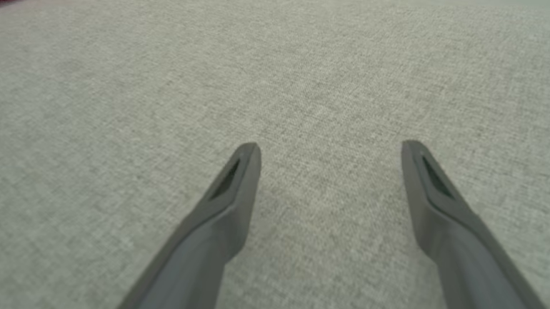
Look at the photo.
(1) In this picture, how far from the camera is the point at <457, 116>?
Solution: 125 mm
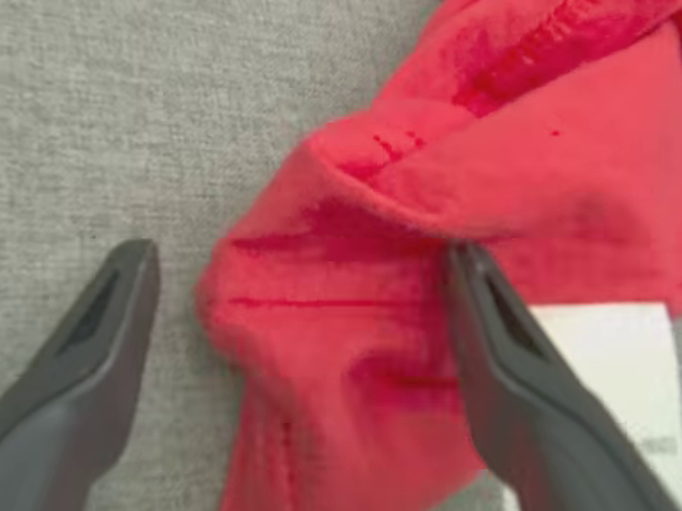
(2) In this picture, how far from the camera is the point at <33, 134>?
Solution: 108 mm
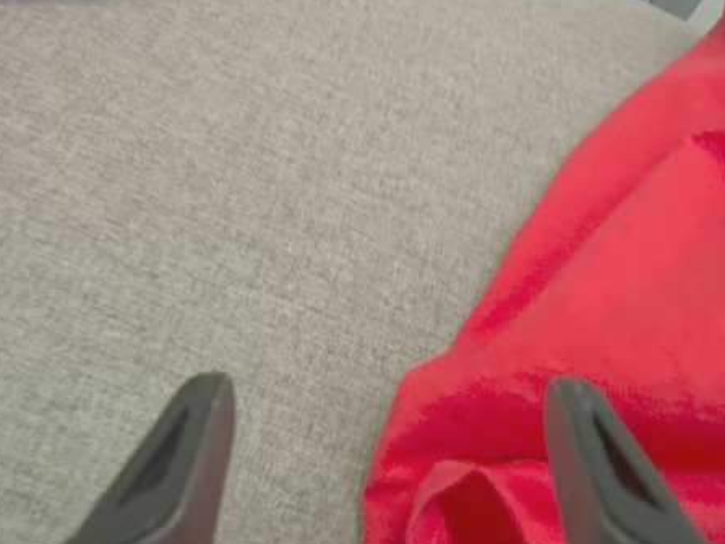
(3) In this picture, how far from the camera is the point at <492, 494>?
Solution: 144 mm
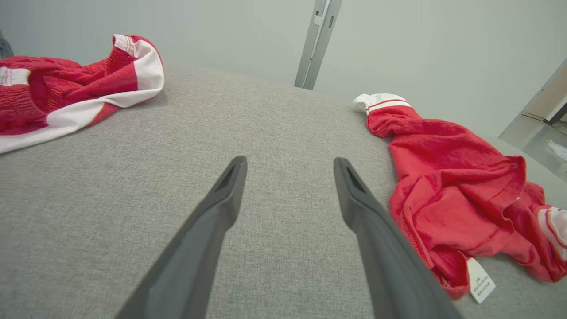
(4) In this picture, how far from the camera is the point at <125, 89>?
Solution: 251 mm
